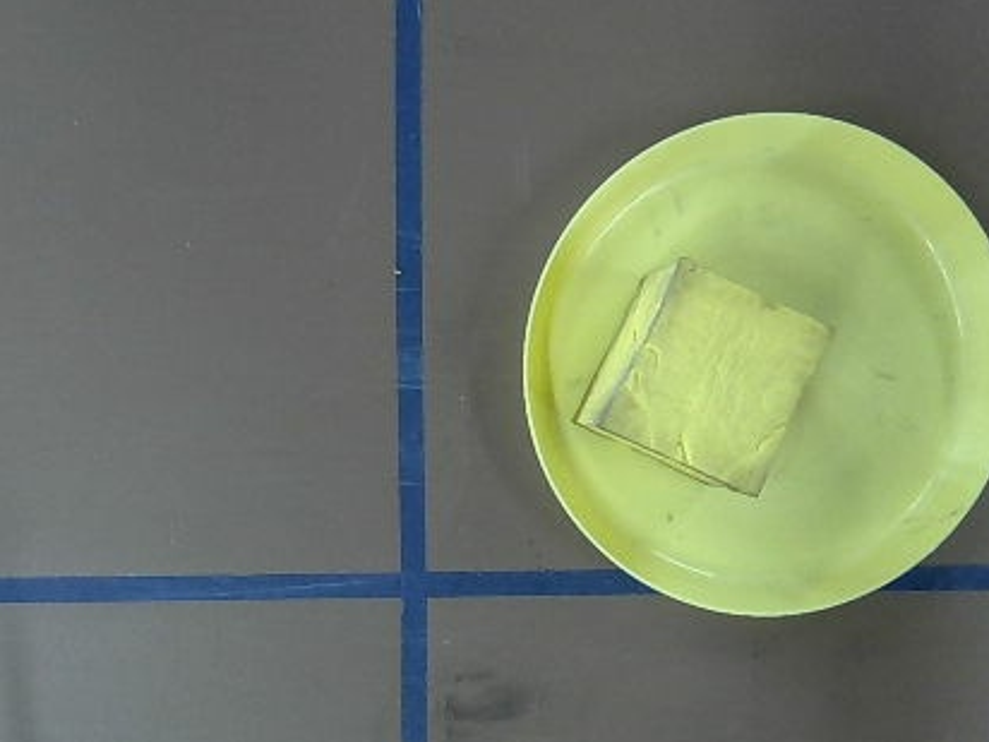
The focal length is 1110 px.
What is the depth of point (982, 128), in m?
0.423
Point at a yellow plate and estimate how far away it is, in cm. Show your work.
Pixel: (812, 210)
Endpoints: (770, 114), (770, 613)
Span in the image = 613 - 114 = 499 px
Real span ≈ 18.5 cm
Depth = focal length * real span / span in the image = 1110 * 18.5 / 499 = 41.2 cm
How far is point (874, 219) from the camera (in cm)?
42.0
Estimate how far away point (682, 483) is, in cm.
42.9
